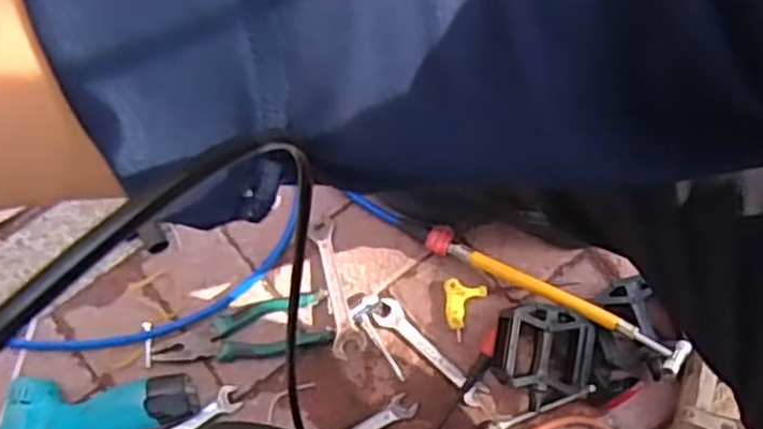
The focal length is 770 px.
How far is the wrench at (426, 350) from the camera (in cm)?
82.7
